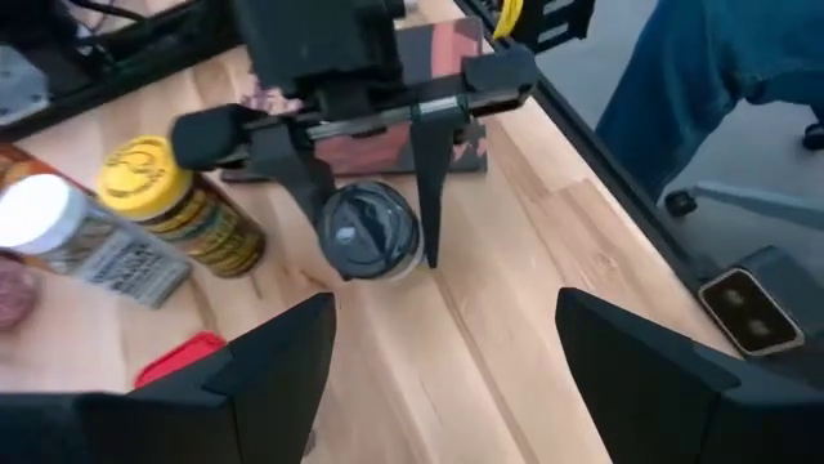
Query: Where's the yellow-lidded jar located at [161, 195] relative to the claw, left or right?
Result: left
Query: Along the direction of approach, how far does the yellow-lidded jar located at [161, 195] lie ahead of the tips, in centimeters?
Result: 11.6 centimeters
